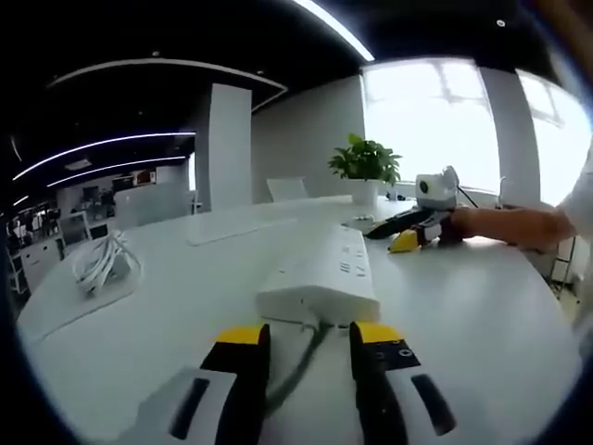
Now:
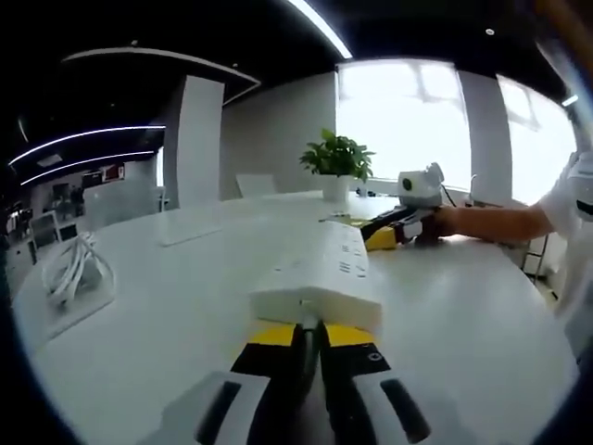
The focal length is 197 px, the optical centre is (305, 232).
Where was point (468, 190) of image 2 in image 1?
[497, 193]
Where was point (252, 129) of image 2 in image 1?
[282, 134]
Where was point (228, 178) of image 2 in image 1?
[260, 183]
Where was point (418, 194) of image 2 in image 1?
[435, 196]
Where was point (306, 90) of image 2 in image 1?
[333, 94]
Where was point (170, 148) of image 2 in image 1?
[201, 154]
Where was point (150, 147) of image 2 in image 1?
[181, 153]
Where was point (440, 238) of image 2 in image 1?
[464, 241]
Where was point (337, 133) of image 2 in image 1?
[366, 137]
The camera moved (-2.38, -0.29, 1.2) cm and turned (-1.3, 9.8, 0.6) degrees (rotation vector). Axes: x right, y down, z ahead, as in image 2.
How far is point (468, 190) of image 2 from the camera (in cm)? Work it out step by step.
Match in image 1: (497, 193)
Lens distortion: too large to triangulate
Depth ≈ 163.1 cm
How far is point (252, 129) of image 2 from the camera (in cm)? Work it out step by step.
Match in image 1: (282, 134)
Lens distortion: too large to triangulate
Depth ≈ 280.7 cm
